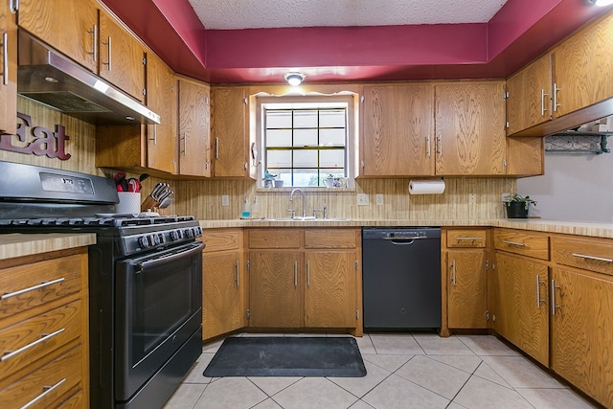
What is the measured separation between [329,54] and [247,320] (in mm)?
2156

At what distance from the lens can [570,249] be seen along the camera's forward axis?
1.54m

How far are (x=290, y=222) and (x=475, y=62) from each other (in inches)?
73.0

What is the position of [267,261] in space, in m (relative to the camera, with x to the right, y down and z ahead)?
(-0.30, 0.44, 2.27)

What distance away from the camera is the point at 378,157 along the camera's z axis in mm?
2516

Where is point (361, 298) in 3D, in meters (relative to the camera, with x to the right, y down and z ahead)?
(0.42, 0.72, 2.25)

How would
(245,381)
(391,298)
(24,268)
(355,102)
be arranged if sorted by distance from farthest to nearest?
(355,102) > (391,298) > (245,381) > (24,268)

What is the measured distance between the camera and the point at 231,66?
7.57 feet

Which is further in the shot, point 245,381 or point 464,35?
point 464,35

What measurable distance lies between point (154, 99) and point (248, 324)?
5.81 feet

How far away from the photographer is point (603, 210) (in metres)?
2.64

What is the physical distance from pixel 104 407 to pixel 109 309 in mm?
374

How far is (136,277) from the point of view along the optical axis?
121 cm

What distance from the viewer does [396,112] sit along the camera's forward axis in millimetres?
2502

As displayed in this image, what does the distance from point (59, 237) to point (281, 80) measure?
79.9 inches

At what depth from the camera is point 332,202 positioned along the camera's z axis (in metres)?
2.81

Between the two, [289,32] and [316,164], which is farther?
[316,164]

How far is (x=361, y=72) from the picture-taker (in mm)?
2373

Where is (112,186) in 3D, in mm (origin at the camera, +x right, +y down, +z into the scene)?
(-1281, -120, 1942)

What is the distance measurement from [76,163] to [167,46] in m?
0.95

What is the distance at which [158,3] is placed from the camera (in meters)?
1.58

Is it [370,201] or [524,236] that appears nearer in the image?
[524,236]

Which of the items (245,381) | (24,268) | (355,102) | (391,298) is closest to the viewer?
(24,268)
